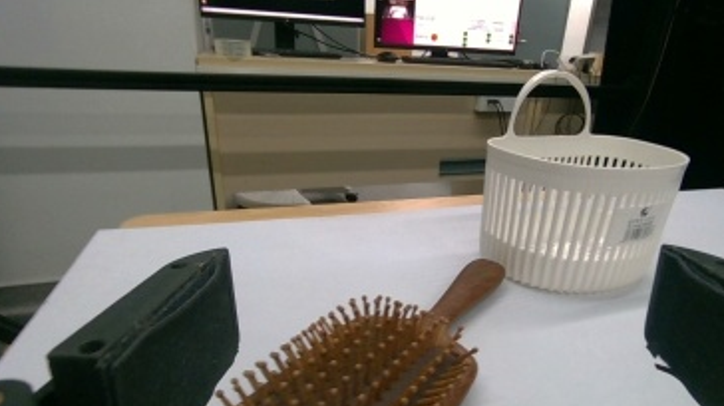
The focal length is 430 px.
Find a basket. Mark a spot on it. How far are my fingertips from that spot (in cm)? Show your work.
Where the fingertips would meet: pixel (433, 265), depth ≈ 11.4 cm
Basket: pixel (579, 209), depth ≈ 29.8 cm
Ahead = object depth - fingertip depth = 29.8 - 11.4 = 18.4 cm
Right of the fingertips ≈ 11.7 cm
Down from the fingertips ≈ -2.6 cm
Distance = √(ahead² + right² + down²) = √(18.4² + 11.7² + (-2.6)²) = 22.0 cm
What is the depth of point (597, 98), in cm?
132.2
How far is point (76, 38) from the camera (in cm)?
110.7
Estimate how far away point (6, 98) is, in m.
1.117
